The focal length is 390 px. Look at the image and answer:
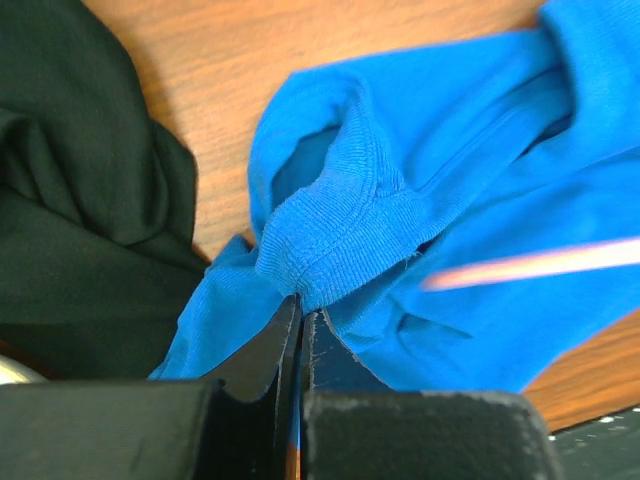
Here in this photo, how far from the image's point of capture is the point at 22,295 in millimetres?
192

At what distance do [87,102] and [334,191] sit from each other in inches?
5.07

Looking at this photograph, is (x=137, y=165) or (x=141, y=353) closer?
(x=137, y=165)

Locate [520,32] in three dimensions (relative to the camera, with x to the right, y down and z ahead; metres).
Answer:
(0.104, -0.113, 0.207)

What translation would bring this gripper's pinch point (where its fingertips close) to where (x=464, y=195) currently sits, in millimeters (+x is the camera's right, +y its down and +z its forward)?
(75, -47, 40)

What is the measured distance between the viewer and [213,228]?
0.226 m

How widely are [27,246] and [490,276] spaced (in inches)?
9.12

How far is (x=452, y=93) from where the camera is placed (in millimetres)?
210

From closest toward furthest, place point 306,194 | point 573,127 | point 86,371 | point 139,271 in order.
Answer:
point 306,194 < point 573,127 < point 139,271 < point 86,371

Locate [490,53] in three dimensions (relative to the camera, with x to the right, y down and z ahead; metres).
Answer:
(0.089, -0.103, 0.209)

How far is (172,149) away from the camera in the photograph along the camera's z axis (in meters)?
0.209

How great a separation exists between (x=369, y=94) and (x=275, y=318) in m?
0.133

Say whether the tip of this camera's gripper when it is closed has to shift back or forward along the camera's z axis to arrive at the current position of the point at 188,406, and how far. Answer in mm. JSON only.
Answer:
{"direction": "back", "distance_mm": 115}

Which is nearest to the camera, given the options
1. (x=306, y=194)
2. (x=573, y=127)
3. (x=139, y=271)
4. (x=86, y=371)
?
(x=306, y=194)

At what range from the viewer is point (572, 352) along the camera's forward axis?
25.6cm

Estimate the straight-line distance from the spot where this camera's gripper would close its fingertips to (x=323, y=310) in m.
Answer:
0.021

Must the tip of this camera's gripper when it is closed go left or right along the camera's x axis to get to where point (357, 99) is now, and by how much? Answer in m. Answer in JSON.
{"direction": "right", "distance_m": 0.024}

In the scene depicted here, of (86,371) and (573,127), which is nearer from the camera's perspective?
(573,127)

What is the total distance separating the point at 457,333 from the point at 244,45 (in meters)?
0.199

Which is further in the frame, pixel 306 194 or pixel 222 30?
pixel 222 30

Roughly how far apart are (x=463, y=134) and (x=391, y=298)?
0.094 m

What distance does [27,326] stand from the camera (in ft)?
0.684

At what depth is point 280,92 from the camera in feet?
0.665

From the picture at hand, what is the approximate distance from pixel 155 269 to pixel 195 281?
0.073 ft

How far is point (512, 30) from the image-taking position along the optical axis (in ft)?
0.719

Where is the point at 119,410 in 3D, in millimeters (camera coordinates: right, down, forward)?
(-17, 14, 32)

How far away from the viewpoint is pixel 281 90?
0.203 m
